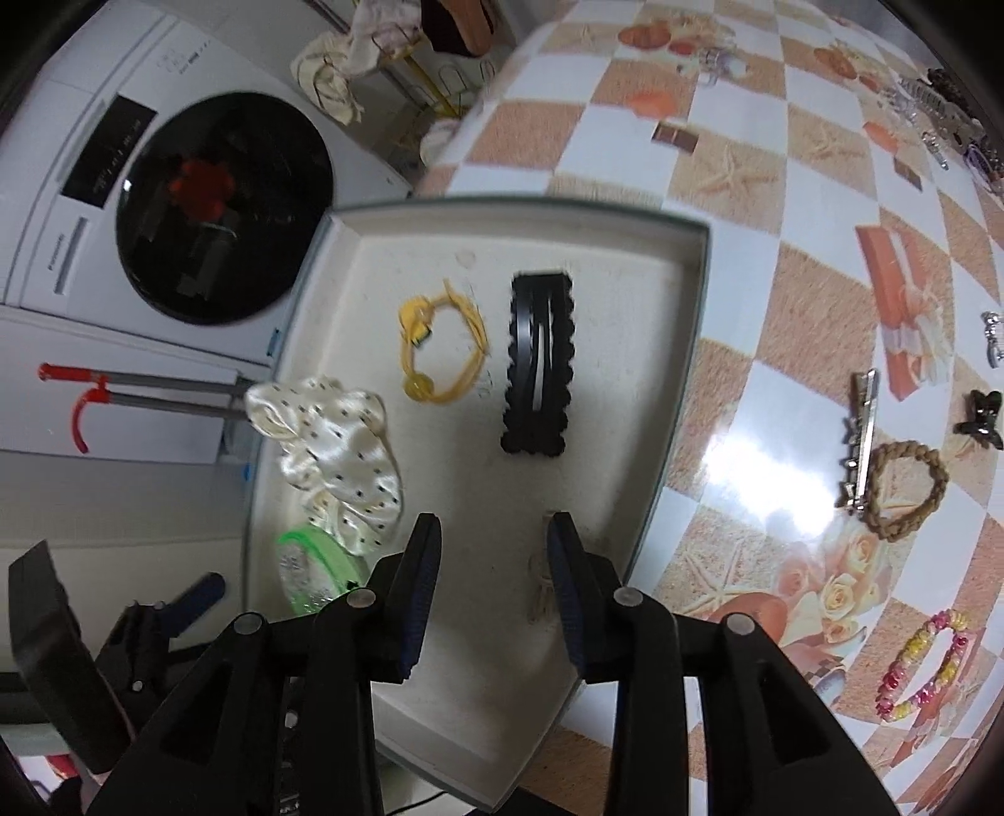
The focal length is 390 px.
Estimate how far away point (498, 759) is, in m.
0.162
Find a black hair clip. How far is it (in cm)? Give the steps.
Position in the image: (541, 349)
Edges: (510, 360), (570, 365)
Span in the image = sqrt((570 - 510)^2 + (365 - 360)^2) = 60 px
Physical span: about 2.6 cm
Depth = focal length * physical span / span in the image = 390 * 2.6 / 60 = 16.9 cm
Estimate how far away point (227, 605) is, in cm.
55.4
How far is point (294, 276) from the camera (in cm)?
73.6
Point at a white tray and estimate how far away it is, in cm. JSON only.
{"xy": [493, 678], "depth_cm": 16.7}
